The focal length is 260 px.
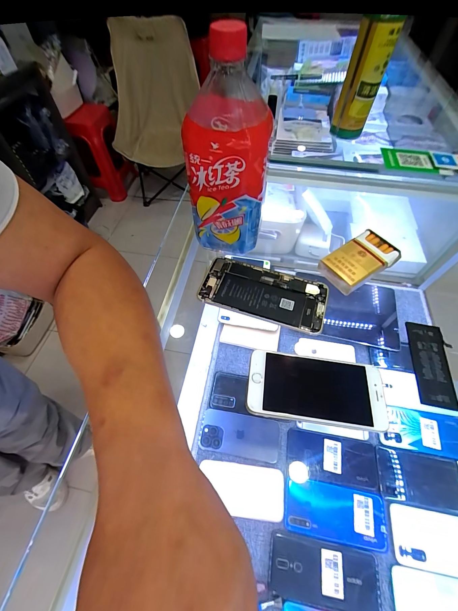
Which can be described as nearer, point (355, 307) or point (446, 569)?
point (446, 569)

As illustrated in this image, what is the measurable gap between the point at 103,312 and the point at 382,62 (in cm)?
61.6

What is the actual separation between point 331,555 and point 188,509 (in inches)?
15.43

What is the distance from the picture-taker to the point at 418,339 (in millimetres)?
295

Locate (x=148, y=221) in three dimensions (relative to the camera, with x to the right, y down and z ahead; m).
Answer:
(-0.585, -0.609, 1.880)

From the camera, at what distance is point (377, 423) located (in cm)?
24.5

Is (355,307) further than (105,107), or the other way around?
(105,107)

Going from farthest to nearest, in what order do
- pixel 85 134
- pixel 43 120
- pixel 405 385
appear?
1. pixel 85 134
2. pixel 43 120
3. pixel 405 385

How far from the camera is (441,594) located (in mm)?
374

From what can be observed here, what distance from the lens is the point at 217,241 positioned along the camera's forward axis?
1.140ft

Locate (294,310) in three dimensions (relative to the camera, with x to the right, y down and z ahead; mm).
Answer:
(81, 6, 318)

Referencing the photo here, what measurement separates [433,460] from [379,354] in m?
0.20

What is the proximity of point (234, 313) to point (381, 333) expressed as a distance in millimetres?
534

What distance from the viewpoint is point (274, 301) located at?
32.2 centimetres

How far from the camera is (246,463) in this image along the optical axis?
1.514 ft

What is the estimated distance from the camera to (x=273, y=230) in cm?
64.3

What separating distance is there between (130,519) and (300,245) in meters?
0.66

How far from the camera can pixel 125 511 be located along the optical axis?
6.03 inches

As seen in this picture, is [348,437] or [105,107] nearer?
[348,437]

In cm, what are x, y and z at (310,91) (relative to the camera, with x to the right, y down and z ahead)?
(35.6, -93.3, 113.4)

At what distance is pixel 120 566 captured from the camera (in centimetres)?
13.6

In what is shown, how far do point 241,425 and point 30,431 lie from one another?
0.69 meters

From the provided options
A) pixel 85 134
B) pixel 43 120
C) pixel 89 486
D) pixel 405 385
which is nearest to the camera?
pixel 405 385
